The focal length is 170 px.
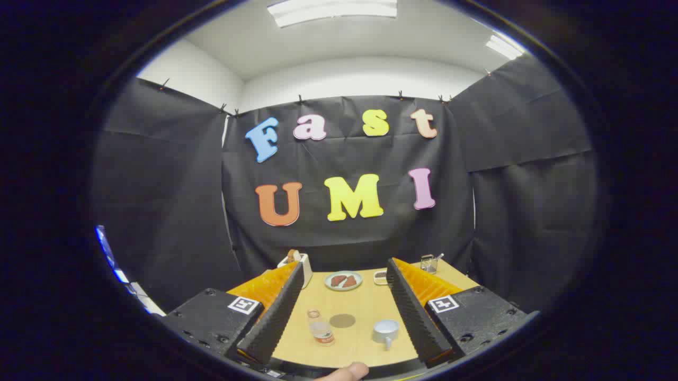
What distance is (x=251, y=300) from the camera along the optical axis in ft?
0.212

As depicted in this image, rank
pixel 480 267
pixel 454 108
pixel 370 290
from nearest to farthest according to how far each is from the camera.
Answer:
pixel 370 290
pixel 480 267
pixel 454 108

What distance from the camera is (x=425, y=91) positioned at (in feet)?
3.842

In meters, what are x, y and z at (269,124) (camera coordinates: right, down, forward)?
(-0.547, -0.625, 1.107)

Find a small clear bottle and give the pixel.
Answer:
(320, 328)

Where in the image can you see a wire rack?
(428,263)

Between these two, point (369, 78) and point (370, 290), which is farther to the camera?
point (369, 78)

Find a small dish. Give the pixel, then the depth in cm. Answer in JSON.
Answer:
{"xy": [380, 276], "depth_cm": 82.3}

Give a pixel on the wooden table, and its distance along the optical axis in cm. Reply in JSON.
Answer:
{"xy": [365, 301], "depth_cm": 60.9}

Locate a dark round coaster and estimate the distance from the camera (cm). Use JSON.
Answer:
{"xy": [341, 319], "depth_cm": 49.0}

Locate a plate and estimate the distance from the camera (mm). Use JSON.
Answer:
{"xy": [342, 280], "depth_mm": 789}

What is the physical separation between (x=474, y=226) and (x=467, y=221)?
0.092m

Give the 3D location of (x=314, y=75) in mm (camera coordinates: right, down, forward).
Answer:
(-266, -1288, 1202)

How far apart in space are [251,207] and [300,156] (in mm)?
502

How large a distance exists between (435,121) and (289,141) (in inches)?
44.06

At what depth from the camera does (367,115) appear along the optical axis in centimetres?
111.9

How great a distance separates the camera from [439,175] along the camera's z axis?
1072 mm

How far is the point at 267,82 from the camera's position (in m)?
1.210

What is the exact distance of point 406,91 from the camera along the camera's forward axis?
117.3 centimetres

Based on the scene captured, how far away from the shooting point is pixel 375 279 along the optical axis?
794 mm

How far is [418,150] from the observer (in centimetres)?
109.5

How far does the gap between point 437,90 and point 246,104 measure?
179.7 centimetres

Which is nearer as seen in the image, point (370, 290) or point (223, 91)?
point (370, 290)
